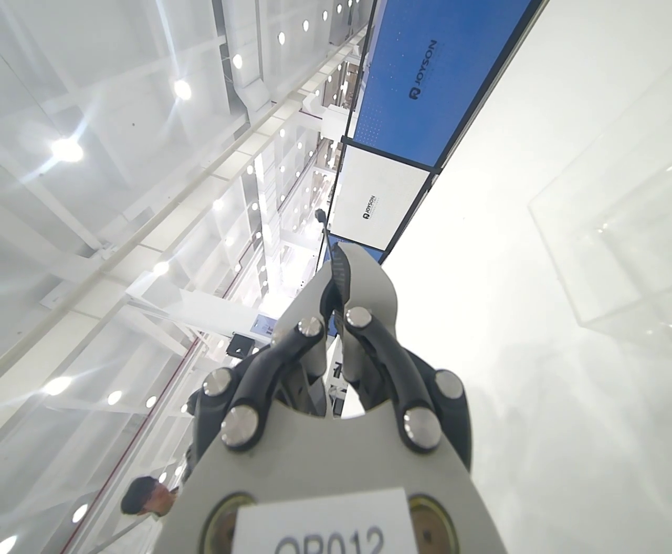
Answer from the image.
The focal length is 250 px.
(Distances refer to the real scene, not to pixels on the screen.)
<question>For the log: distance between pixel x=115, y=291 and pixel x=139, y=16?</question>
<answer>about 527 cm</answer>
<question>How far does pixel x=139, y=16 lie from the point of view of this shot?</question>
<answer>about 426 cm</answer>
<question>Farther one, pixel x=415, y=141 or pixel x=115, y=291?</question>
<answer>pixel x=115, y=291</answer>
<question>i need the depth for pixel x=592, y=473</question>
<answer>about 11 cm</answer>
